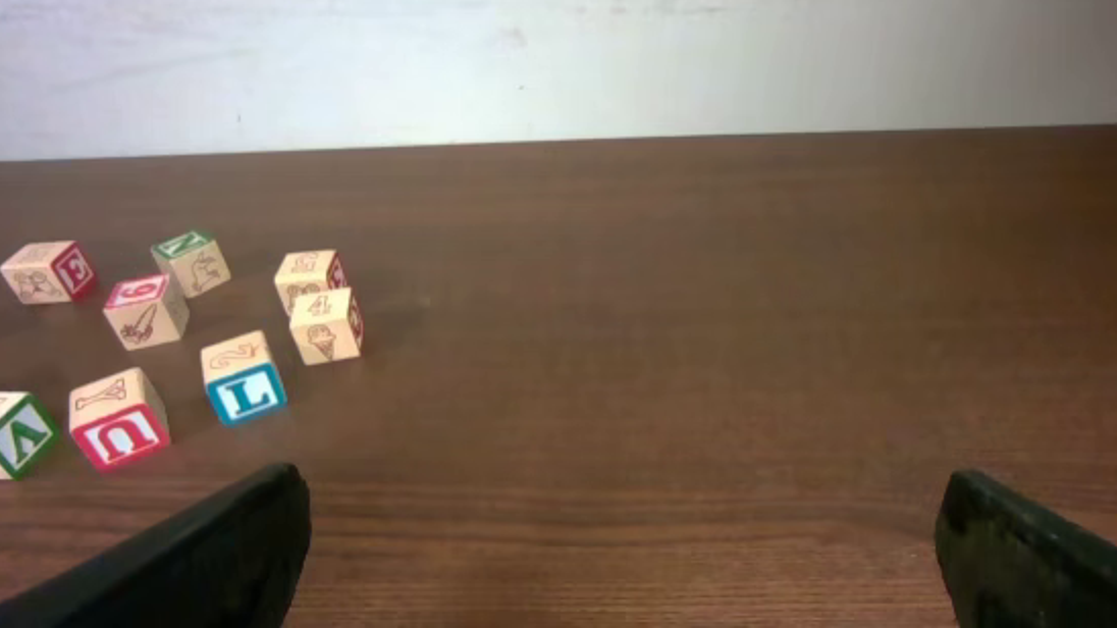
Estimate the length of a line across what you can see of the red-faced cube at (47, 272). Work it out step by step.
Physical size ≈ 3.8 cm
Edges: (45, 244), (50, 303)
Size in the image = √((50 - 45)² + (303 - 244)²) = 59 px
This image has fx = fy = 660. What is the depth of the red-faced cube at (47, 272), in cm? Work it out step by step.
Distance from the camera = focal length · physical size / size in the image = 660 · 3.8 / 59 = 42.5 cm
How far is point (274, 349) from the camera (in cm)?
38.5
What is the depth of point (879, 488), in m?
0.29
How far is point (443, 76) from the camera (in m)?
0.59
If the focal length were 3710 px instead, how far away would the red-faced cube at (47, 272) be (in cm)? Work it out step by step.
Distance from the camera = focal length · physical size / size in the image = 3710 · 3.8 / 59 = 238.9 cm
